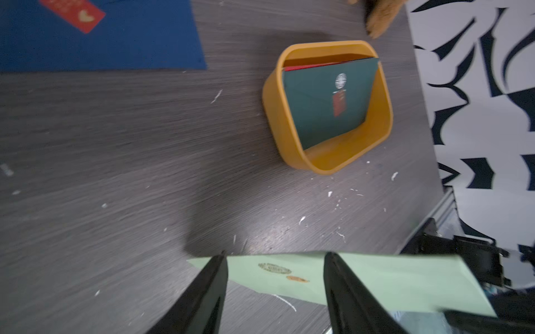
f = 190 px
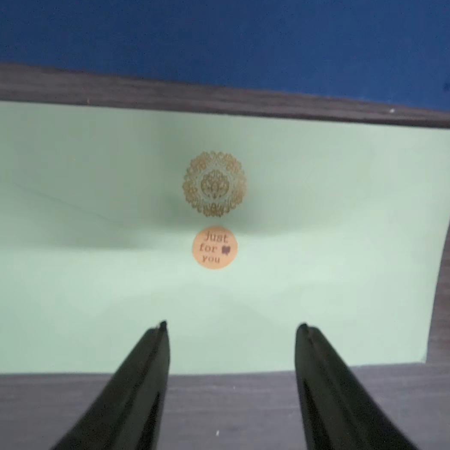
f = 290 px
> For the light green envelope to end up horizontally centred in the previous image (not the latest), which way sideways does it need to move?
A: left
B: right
A
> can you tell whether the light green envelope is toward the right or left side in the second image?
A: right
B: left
B
